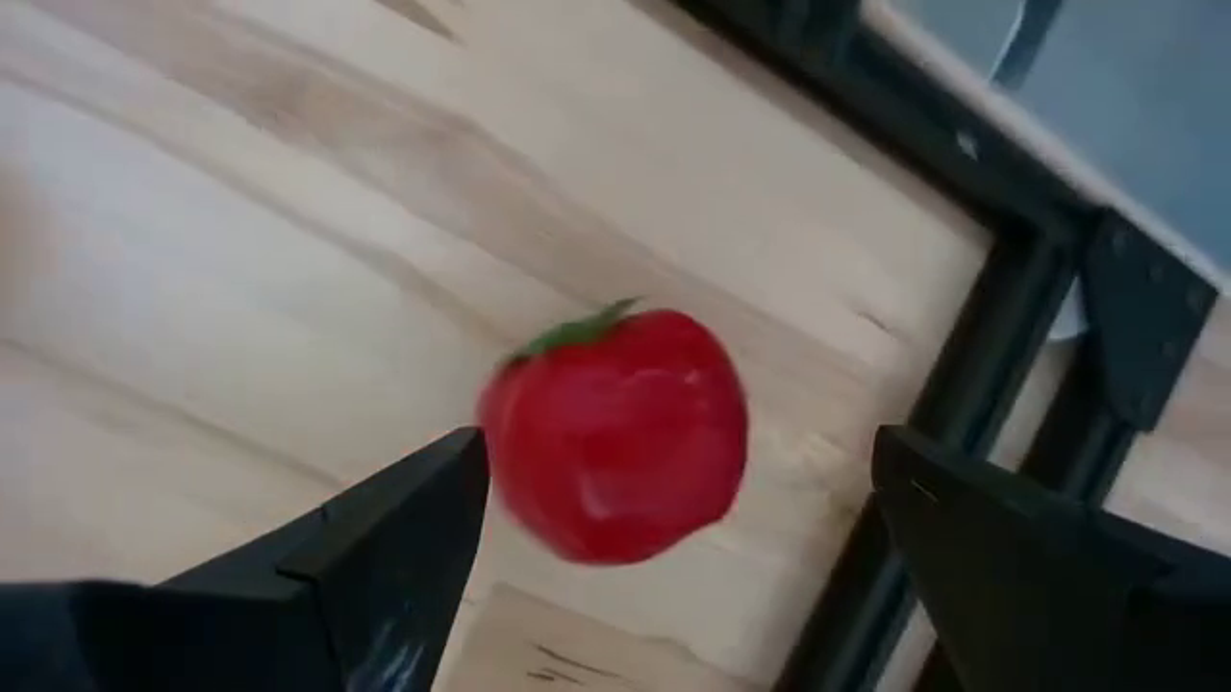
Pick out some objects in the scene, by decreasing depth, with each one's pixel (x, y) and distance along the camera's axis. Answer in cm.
black metal frame: [1147, 310], 22.0 cm
red tomato: [614, 437], 13.8 cm

